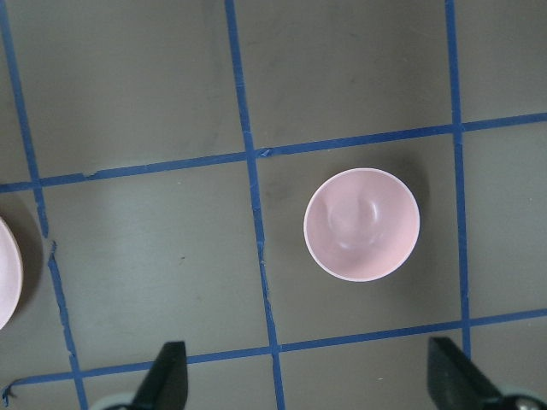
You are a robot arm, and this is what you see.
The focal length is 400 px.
[request] Depth reading at point <357, 295> (centimetres)? Return JSON.
[reply] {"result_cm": 47.8}
[request] Is point <149, 232> less than 20 cm out from the lens? Return JSON.
[reply] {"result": false}
[request] Compute the depth of point <422, 110> in camera coordinates. Answer in centimetres. Return JSON.
[reply] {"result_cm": 44.4}
[request] What is the direct line distance between point <94, 278> and point <19, 373> (centimetres)? Return JSON.
[reply] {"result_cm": 15.8}
